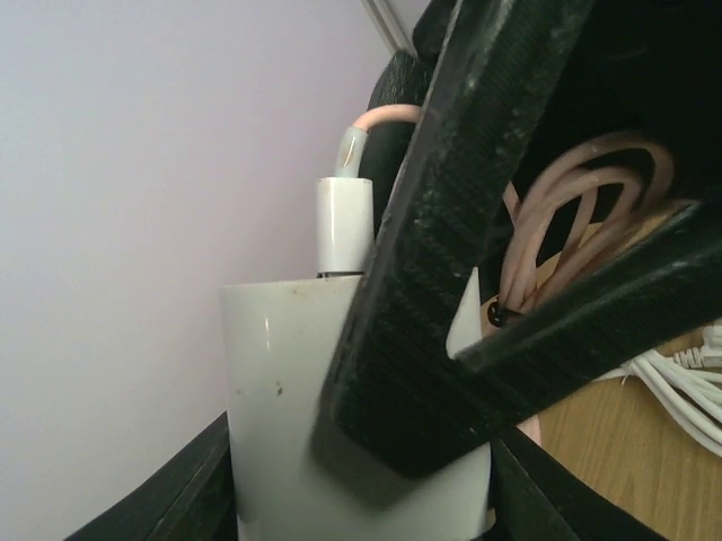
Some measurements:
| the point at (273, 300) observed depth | 6.8 cm |
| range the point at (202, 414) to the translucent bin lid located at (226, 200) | Can't see any translucent bin lid |
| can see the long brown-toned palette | No |
